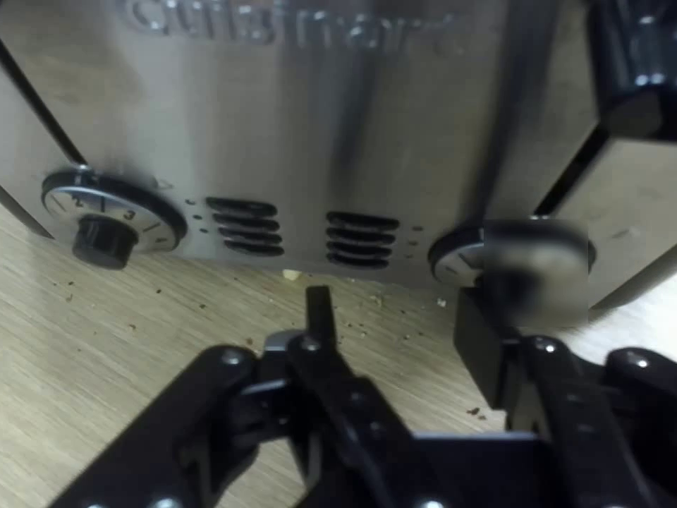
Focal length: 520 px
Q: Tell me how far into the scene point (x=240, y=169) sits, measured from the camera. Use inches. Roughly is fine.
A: Roughly 6 in
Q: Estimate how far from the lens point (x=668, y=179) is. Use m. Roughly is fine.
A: Roughly 0.13 m
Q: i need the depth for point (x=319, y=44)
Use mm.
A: Roughly 105 mm
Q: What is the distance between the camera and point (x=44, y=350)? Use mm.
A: Roughly 213 mm
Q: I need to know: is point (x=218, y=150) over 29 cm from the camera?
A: No
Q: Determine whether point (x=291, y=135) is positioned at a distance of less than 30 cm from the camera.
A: Yes
